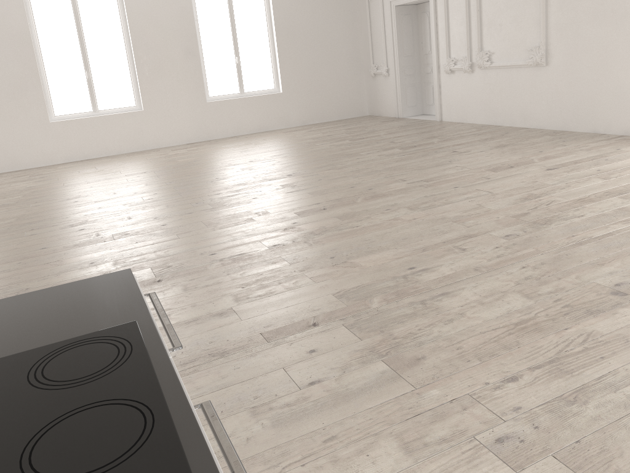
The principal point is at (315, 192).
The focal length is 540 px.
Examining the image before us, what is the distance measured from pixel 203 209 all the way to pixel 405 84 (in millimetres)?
7516

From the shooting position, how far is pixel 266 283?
12.2 ft

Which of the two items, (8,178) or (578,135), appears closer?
(578,135)

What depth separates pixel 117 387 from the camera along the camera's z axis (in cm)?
98

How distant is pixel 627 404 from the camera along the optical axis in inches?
83.9

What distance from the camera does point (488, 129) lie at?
30.7 ft

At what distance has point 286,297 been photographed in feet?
11.3

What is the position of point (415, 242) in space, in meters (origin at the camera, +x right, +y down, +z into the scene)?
(0.78, 0.38, 4.20)

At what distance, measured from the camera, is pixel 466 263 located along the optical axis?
3.68 metres

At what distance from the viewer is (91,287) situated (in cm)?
150

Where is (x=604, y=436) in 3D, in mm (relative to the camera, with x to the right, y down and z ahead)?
(1051, 885, 1975)

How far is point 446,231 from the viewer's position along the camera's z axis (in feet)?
14.3

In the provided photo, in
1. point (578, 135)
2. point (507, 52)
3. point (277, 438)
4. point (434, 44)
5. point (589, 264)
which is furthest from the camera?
point (434, 44)

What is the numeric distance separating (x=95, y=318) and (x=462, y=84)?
32.3 ft

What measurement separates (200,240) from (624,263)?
3274 millimetres

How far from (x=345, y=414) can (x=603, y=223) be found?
9.56ft

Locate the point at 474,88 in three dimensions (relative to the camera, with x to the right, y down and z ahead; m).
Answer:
(2.94, -1.92, 10.01)

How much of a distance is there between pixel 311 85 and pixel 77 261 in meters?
8.99

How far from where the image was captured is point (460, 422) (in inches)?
84.0

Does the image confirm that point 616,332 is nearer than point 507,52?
Yes

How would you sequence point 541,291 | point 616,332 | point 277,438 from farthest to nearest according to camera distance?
point 541,291 > point 616,332 > point 277,438

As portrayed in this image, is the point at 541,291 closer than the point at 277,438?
No

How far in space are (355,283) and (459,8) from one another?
7.90m
